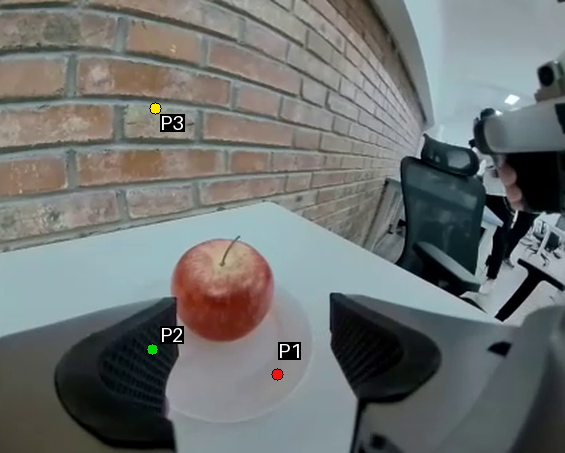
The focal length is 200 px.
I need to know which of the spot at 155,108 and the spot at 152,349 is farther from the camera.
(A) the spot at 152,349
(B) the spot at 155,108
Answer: B
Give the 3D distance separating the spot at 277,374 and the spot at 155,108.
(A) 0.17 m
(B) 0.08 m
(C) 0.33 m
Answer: C
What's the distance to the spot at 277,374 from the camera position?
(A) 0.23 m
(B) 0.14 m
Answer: B
